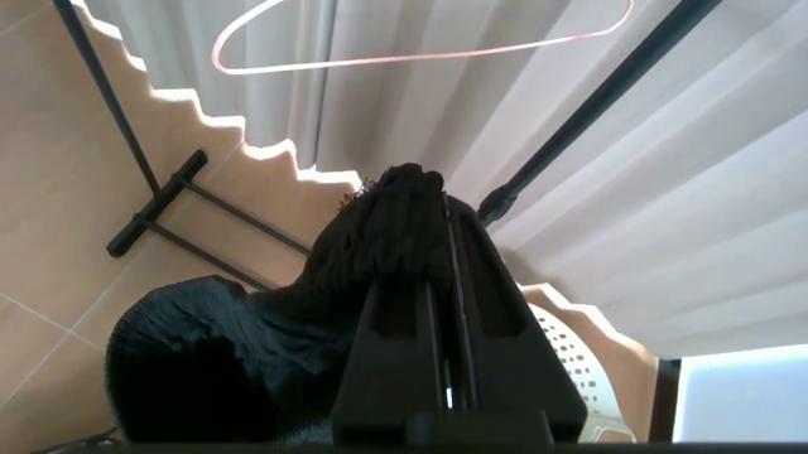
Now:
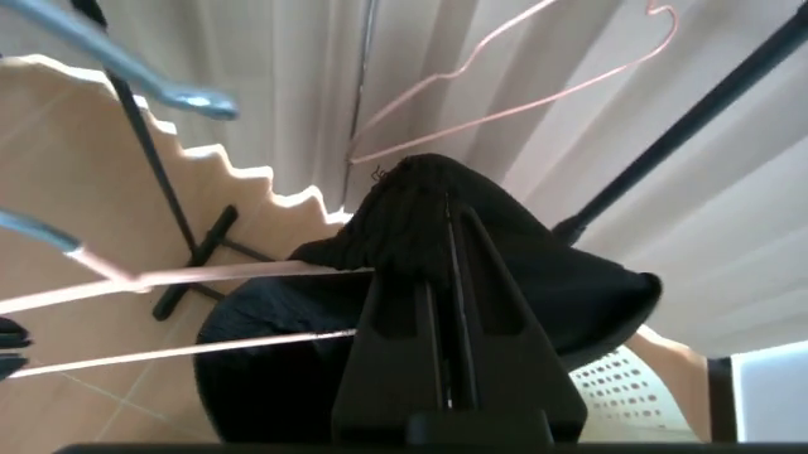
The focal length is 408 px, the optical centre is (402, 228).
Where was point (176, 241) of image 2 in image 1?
[139, 180]
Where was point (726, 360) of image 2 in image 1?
[677, 361]
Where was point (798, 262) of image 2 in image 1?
[752, 269]
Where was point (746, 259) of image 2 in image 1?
[703, 261]
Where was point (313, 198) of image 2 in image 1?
[287, 153]
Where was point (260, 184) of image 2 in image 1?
[232, 134]
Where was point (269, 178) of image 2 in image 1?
[241, 128]
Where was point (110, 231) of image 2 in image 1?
[72, 163]
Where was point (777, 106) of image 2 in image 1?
[742, 100]
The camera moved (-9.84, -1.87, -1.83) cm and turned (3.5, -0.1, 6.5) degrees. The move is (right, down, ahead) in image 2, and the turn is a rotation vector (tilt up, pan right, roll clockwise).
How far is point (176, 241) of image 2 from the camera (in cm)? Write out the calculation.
Match in image 1: (139, 180)
Lens distortion: small
Corrected for the turn = (139, 180) rotated by (-3.5, 0.1, -6.5) degrees = (138, 235)
Parallax in x = 138 - 176 = -38 px
Pixels from centre = 138 - 402 = -264 px
Depth = (focal length * move right - pixels from centre * move ahead) / parallax = (408 * (-9.84) - (-264) * (-1.83)) / (-38) = (-4014.72 - 483.12) / (-38) = -4497.84 / (-38) = 118.4 cm
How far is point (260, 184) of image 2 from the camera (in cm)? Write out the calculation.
Match in image 1: (232, 134)
Lens distortion: small
Corrected for the turn = (232, 134) rotated by (-3.5, 0.1, -6.5) degrees = (227, 179)
Parallax in x = 227 - 260 = -33 px
Pixels from centre = 227 - 402 = -175 px
Depth = (focal length * move right - pixels from centre * move ahead) / parallax = (408 * (-9.84) - (-175) * (-1.83)) / (-33) = (-4014.72 - 320.25) / (-33) = -4334.97 / (-33) = 131.4 cm
